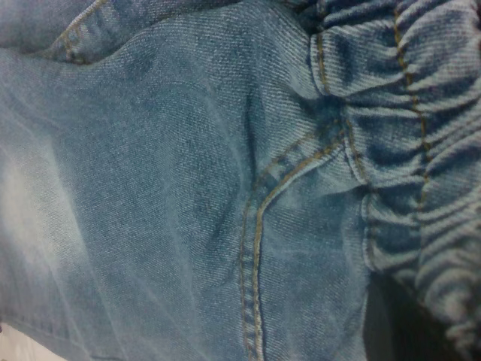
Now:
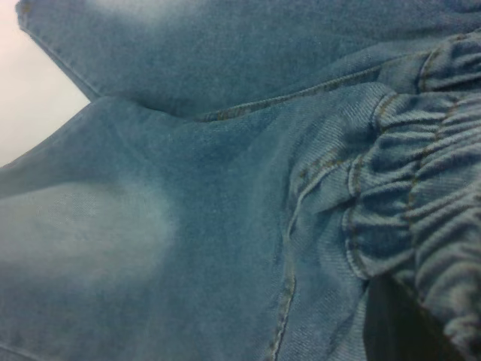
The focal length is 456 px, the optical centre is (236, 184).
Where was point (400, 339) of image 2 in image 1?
on the gripper
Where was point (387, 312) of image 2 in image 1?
on the gripper
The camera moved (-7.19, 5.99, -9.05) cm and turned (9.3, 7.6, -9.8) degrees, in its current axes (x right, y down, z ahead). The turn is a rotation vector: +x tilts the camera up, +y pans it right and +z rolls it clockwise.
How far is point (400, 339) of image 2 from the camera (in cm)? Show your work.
In image 1: it moves with the camera, so can't triangulate
Depth by eye ≈ 9.0 cm
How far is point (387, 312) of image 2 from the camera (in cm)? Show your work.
In image 1: it moves with the camera, so can't triangulate
Depth by eye ≈ 10.1 cm
